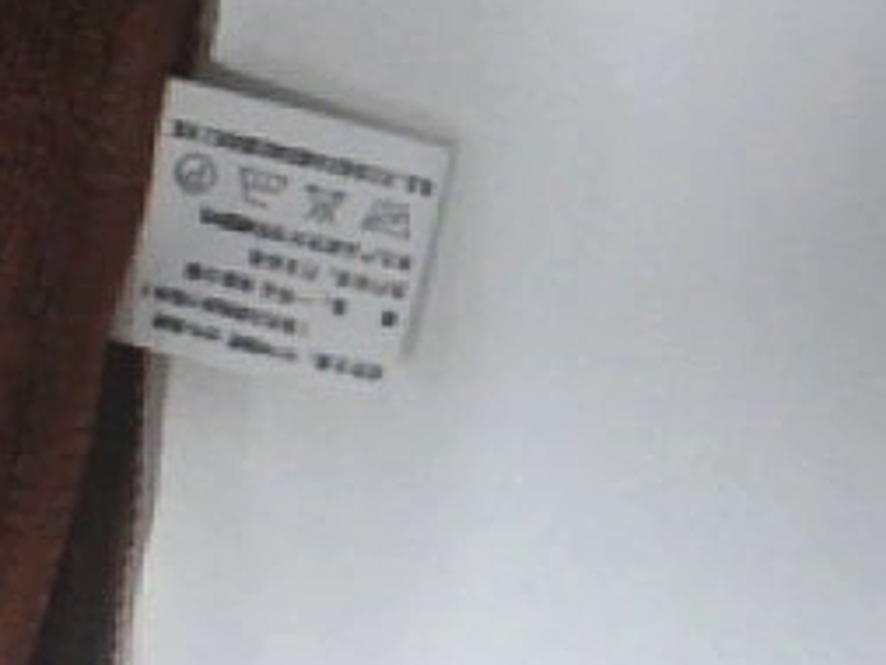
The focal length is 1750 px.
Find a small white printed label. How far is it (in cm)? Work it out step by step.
Position in the image: (292, 222)
Edges: (149, 204), (429, 265)
Span in pixels = √((429 - 149)² + (265 - 204)²) = 287 px
Physical span ≈ 2.6 cm
Depth = focal length × physical span / span in pixels = 1750 × 2.6 / 287 = 15.9 cm
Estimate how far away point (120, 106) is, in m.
0.153
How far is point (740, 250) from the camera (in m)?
0.164
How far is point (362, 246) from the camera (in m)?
0.162
